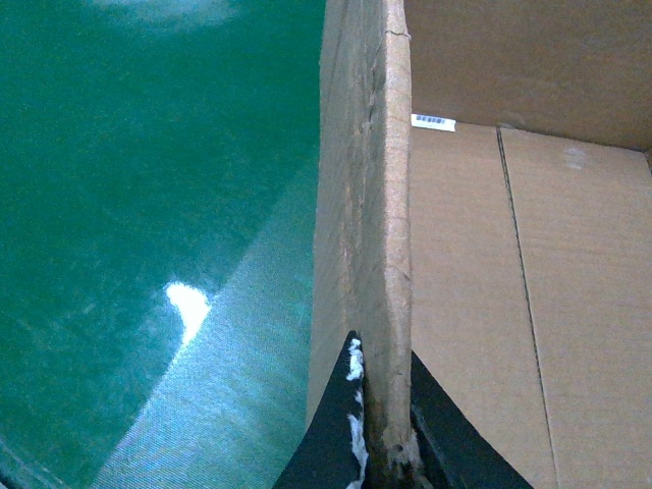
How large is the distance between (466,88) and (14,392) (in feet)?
1.202

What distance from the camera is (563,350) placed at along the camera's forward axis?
277mm

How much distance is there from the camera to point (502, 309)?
0.932 ft

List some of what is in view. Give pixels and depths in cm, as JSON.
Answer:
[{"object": "small white barcode label", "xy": [433, 122], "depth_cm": 34.5}]

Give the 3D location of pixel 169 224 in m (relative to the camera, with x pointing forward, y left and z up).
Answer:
(0.297, 0.122, 0.022)

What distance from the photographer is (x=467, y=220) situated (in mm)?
312

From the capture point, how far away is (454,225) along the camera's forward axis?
1.010ft

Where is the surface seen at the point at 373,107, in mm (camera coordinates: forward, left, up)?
(89, -8, 32)

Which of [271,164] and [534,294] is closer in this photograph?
[534,294]

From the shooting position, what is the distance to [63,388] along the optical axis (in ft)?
0.796

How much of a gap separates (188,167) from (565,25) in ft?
0.924

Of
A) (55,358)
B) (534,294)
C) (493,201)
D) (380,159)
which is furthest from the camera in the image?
(493,201)

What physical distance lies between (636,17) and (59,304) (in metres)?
0.411

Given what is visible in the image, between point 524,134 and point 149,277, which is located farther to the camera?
point 524,134

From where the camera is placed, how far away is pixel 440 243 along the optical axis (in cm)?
29.9

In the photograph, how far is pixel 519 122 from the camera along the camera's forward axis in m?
0.347

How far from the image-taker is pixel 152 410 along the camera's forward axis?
0.800ft

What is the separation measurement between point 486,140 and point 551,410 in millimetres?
216
